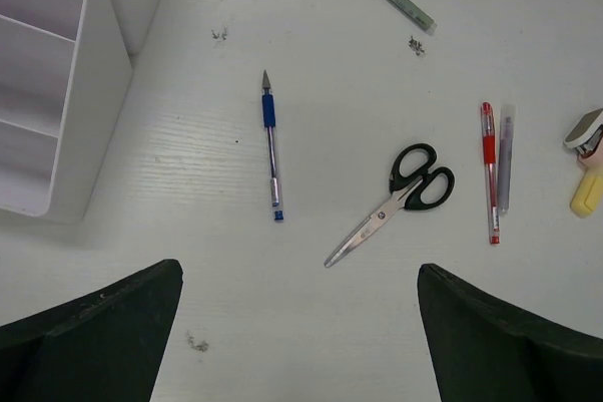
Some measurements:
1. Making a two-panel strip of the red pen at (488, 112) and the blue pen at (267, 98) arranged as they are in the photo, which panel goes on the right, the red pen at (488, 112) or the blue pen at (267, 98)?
the red pen
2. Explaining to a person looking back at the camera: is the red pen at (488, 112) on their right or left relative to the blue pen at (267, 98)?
left
